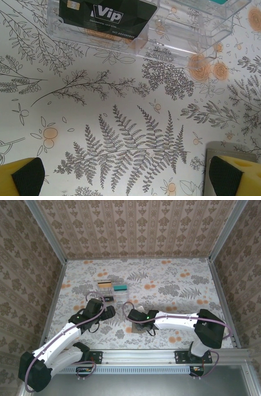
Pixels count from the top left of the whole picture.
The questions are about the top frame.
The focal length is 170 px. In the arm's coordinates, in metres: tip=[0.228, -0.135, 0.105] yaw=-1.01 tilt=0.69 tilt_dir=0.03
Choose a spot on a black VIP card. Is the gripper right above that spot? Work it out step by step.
Black VIP card: pixel (108, 15)
Where the gripper would land: (91, 146)
Offset right in the picture: about 0.010 m
Offset up in the picture: about 0.130 m
Picture right, in the arm's axes = (cos(yaw), sin(yaw)) = (cos(-1.01), sin(-1.01)) = (0.532, -0.847)
Picture up, in the arm's axes = (-sin(yaw), cos(yaw)) = (0.847, 0.532)
Move = offset right * picture right + offset up * picture up = 0.010 * (0.532, -0.847) + 0.130 * (0.847, 0.532) = (0.115, 0.061) m
Goal = tip + move = (0.228, -0.135) + (0.115, 0.061) = (0.343, -0.074) m
Length of the move = sqrt(0.115^2 + 0.061^2) = 0.130 m
Lined up (within 0.02 m)? 0.130 >= 0.02, so no
